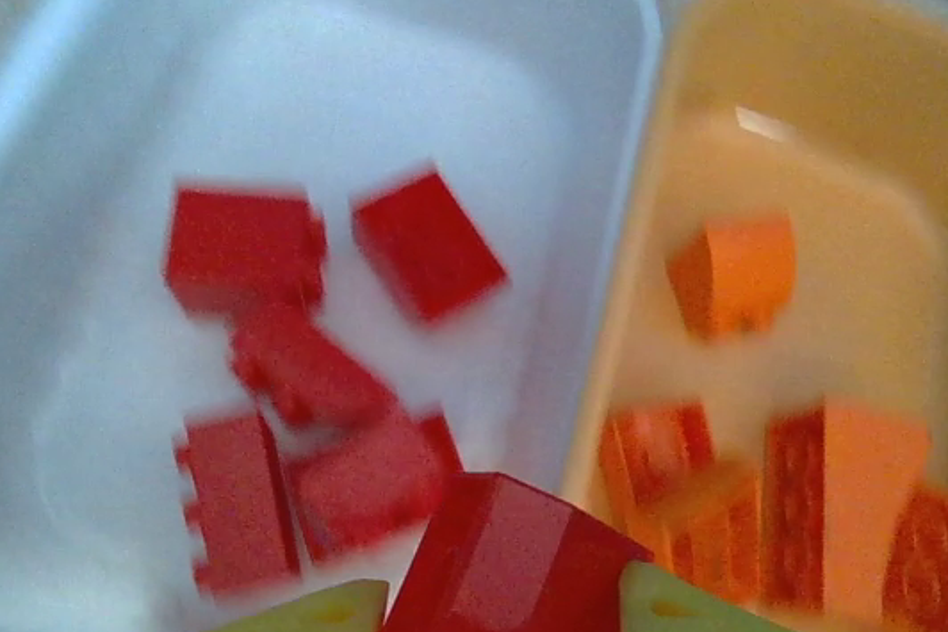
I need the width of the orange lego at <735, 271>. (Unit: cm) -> 4.1 cm.
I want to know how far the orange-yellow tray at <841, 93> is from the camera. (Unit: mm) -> 243 mm.
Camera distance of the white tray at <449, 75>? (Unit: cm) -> 25.8 cm.
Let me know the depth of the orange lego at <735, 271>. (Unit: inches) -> 8.9 in.
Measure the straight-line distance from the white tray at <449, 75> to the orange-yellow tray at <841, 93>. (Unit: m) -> 0.141 m.
